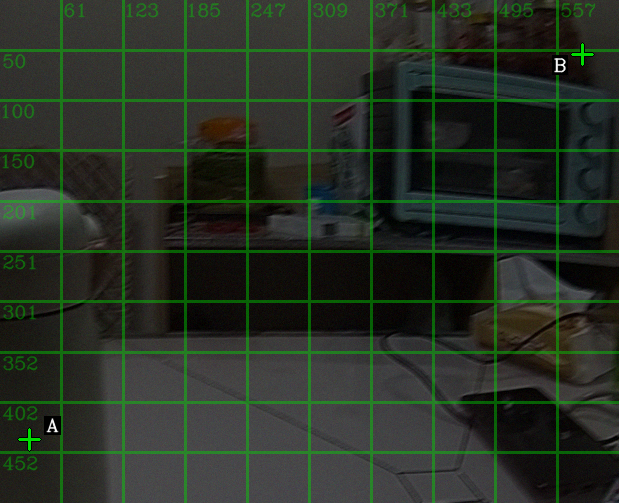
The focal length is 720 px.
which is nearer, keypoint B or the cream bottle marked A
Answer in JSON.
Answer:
{"value": "cream bottle marked A"}
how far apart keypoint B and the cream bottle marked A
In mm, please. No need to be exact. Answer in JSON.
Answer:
{"value_mm": 1459}
